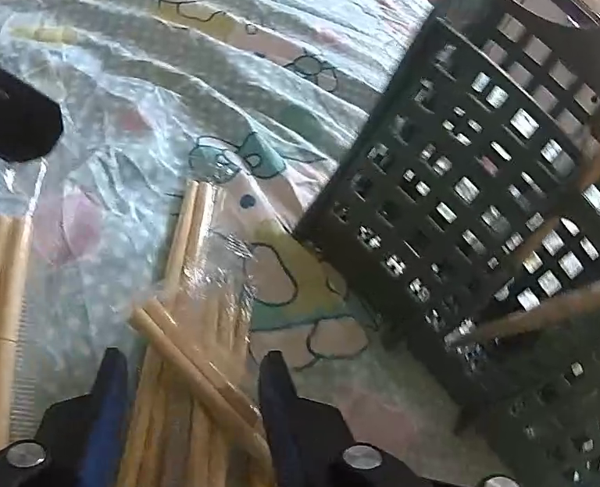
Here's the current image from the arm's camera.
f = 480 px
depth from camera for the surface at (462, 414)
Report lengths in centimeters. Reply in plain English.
The surface at (462, 414) is at a depth of 18.3 centimeters.
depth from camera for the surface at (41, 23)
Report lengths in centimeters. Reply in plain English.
The surface at (41, 23) is at a depth of 21.0 centimeters.
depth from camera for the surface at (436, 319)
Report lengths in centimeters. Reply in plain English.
The surface at (436, 319) is at a depth of 17.6 centimeters.
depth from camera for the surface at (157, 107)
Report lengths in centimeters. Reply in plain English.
The surface at (157, 107) is at a depth of 20.3 centimeters.
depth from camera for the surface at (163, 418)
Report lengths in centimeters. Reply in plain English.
The surface at (163, 418) is at a depth of 12.4 centimeters.
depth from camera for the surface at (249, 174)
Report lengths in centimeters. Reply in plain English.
The surface at (249, 174) is at a depth of 20.5 centimeters.
